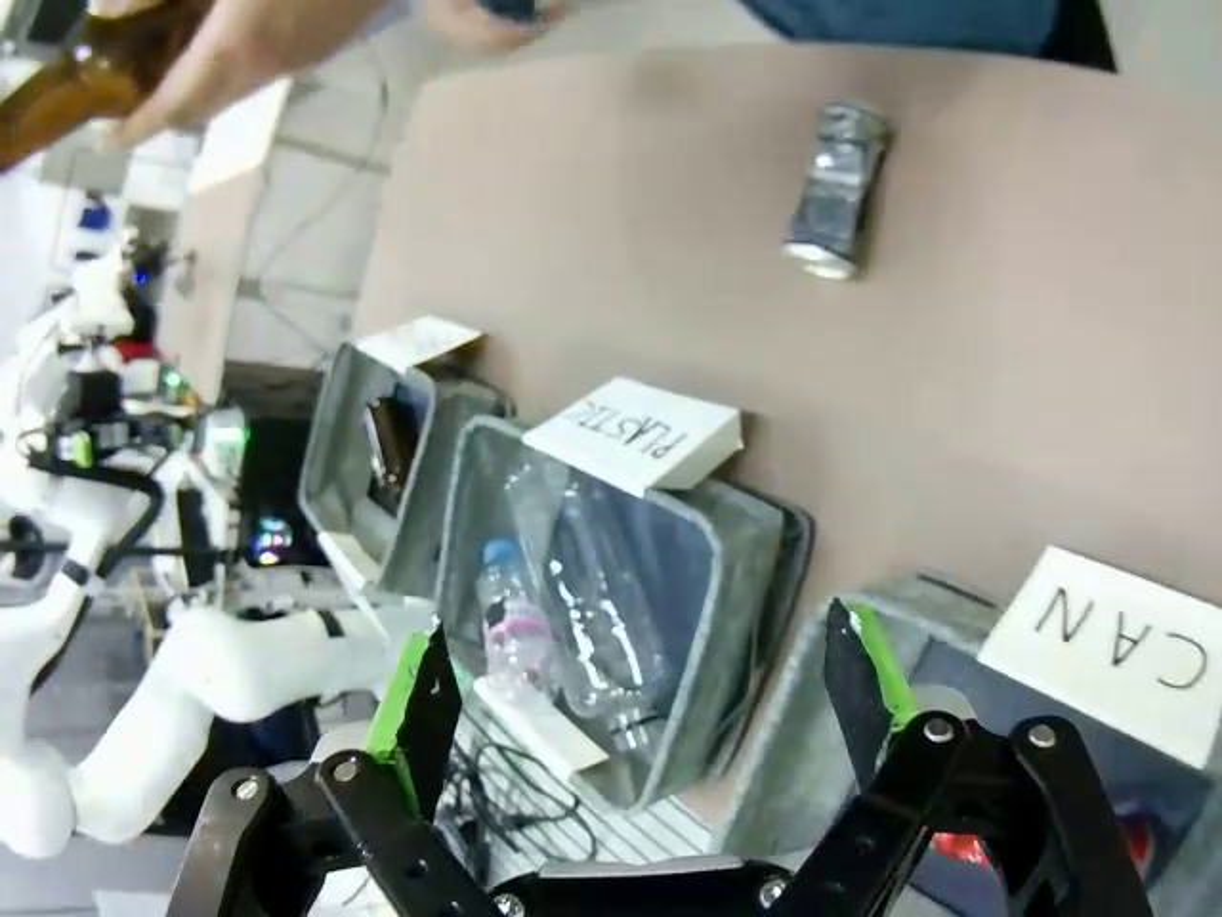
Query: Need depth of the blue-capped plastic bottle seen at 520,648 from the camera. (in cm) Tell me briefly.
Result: The depth is 52.7 cm.
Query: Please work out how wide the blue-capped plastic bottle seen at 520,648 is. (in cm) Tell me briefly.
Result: Probably around 4.8 cm.
